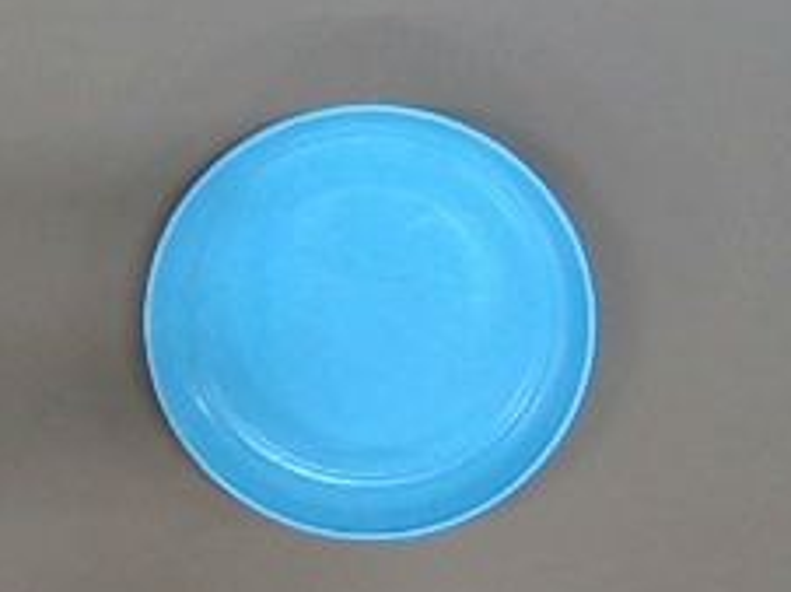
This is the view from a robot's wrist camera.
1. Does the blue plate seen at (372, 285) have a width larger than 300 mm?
no
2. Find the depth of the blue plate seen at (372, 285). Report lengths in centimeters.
61.2 cm
